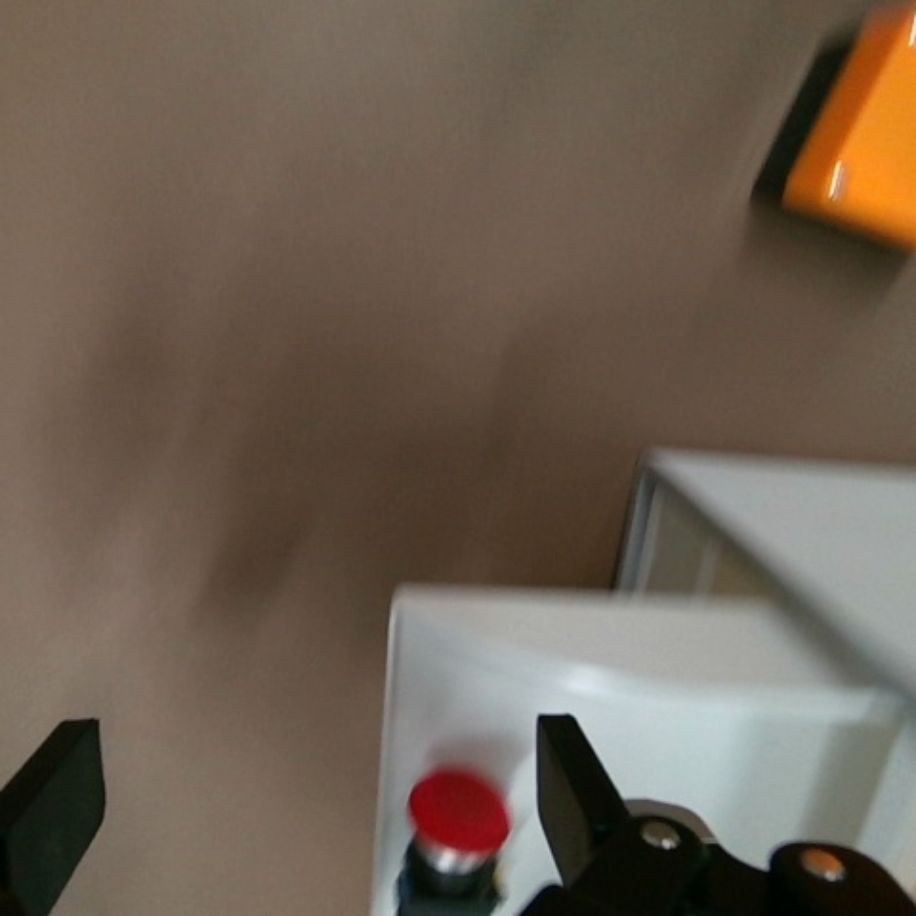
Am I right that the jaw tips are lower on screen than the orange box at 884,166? yes
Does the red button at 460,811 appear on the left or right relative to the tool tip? right
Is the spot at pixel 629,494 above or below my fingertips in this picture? above
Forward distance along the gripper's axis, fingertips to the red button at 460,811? 94 mm
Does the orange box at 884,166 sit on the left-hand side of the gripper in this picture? no
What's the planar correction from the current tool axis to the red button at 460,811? right by 45 mm, then down by 79 mm
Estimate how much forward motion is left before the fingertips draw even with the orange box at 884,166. 152 mm
